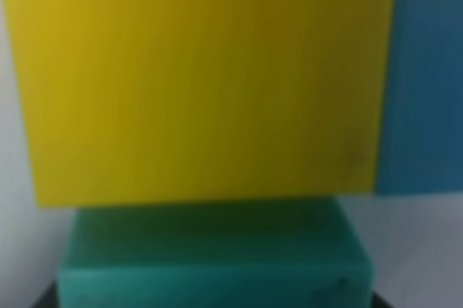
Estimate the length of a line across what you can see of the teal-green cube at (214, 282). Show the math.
True size ≈ 4.4 cm
Edges: (58, 282), (370, 282)
Apparent size = 370 - 58 = 312 px
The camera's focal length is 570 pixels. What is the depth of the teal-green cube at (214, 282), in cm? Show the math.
Depth = focal length * true size / apparent size = 570 * 4.4 / 312 = 8.0 cm
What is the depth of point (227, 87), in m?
0.07
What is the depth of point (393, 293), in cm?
12.8
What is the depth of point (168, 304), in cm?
8.3
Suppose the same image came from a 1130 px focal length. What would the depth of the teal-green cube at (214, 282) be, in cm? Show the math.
Depth = focal length * true size / apparent size = 1130 * 4.4 / 312 = 15.9 cm
